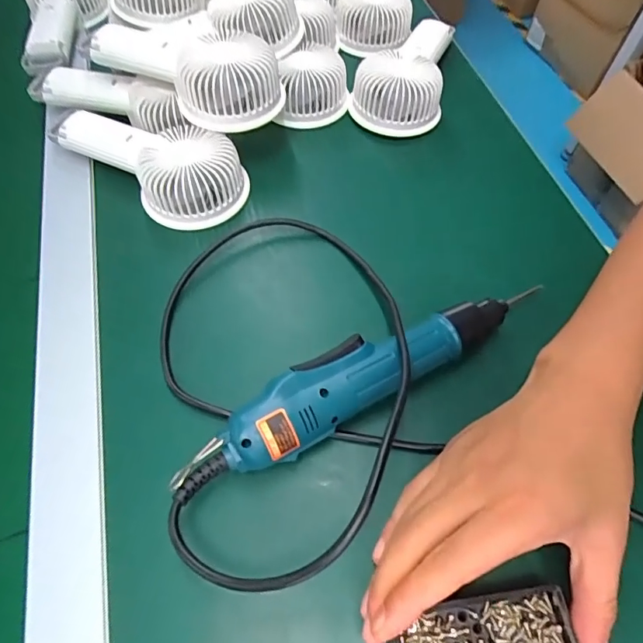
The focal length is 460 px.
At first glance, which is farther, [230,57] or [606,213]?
[606,213]

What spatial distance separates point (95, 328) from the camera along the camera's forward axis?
333 mm

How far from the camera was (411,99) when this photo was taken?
0.407 m

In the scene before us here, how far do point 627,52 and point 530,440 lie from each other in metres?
1.358

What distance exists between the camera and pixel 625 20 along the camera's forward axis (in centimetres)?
158.3

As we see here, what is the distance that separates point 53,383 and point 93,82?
0.282m

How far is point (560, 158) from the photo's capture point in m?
1.425

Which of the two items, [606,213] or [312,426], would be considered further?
[606,213]

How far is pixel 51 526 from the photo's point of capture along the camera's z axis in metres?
0.265

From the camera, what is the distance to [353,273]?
36.8 centimetres

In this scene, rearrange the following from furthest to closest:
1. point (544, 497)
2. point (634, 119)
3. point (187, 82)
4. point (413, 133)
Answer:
point (634, 119) → point (413, 133) → point (187, 82) → point (544, 497)

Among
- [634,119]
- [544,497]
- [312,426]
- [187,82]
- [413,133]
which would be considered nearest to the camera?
[544,497]

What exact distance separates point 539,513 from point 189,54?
0.402 m

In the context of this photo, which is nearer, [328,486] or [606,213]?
[328,486]

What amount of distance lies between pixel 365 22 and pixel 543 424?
0.447 meters

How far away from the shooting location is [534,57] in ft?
5.530

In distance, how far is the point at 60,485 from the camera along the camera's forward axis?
0.276m

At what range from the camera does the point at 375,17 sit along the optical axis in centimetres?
48.0

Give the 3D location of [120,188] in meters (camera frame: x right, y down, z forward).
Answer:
(-0.170, -0.113, 0.392)

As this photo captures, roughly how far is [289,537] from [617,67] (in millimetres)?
1434

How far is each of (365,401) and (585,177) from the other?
1.350m

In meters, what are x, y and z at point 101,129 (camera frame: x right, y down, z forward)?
(-0.186, -0.163, 0.390)

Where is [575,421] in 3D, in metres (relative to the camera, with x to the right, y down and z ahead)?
(0.132, 0.052, 0.241)
